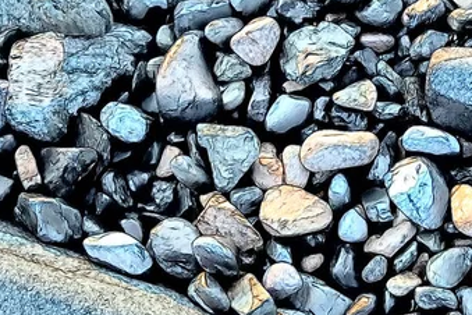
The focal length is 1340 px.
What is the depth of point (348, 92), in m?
0.825
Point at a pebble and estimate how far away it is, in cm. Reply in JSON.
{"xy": [119, 252], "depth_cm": 77.7}
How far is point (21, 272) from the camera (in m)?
0.770
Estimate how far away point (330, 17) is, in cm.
86.3
